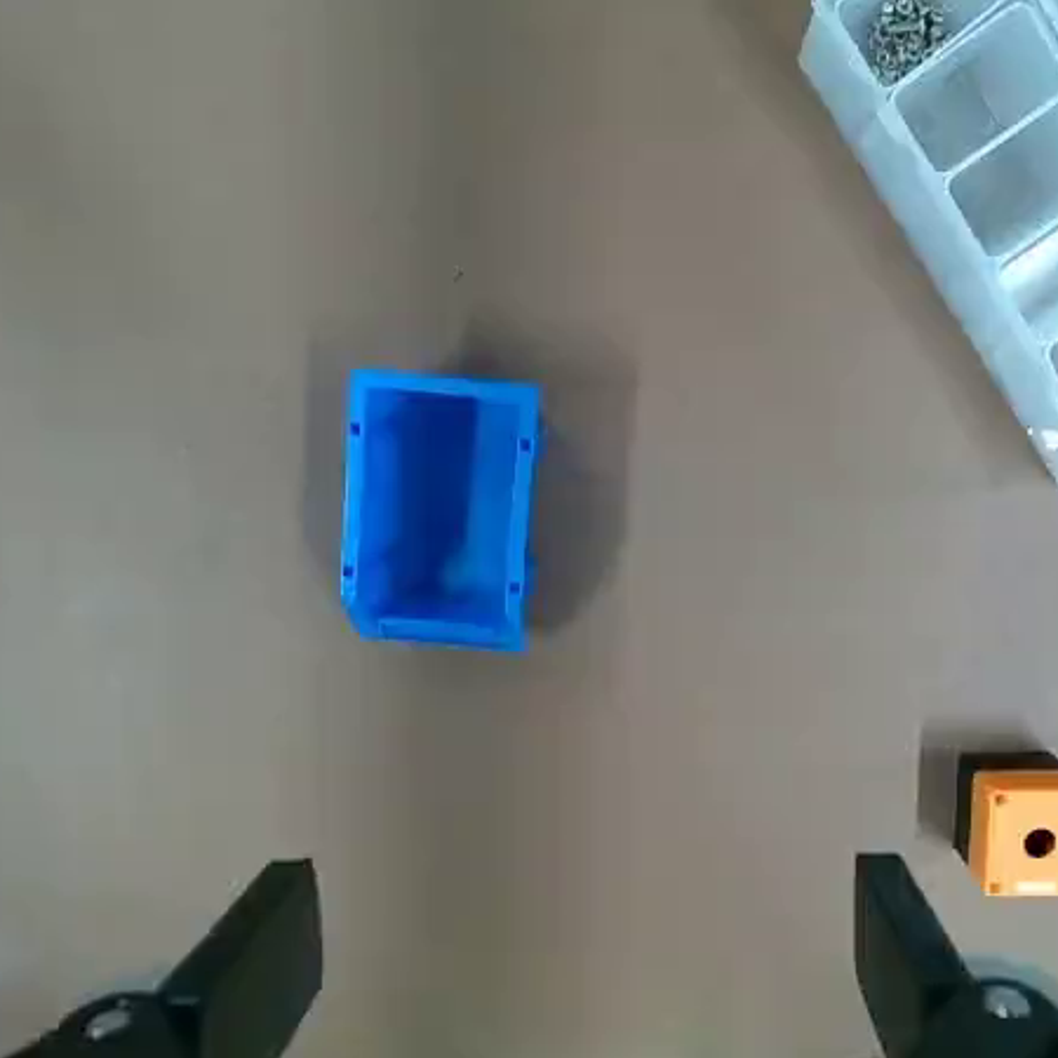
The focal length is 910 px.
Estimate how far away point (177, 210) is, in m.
0.599
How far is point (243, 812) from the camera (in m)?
0.670
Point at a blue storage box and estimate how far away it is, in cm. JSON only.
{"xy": [440, 450], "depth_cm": 62.1}
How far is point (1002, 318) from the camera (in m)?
0.528
